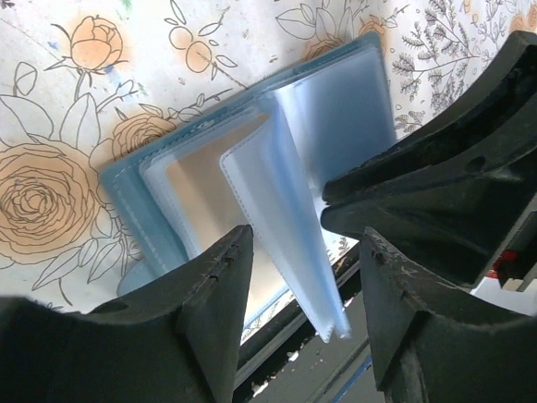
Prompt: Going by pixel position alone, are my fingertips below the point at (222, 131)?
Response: yes

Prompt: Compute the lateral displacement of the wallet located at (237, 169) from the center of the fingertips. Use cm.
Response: left by 2.2 cm

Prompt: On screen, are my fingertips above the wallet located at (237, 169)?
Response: no

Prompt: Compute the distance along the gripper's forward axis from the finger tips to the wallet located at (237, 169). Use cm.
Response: ~0.9 cm

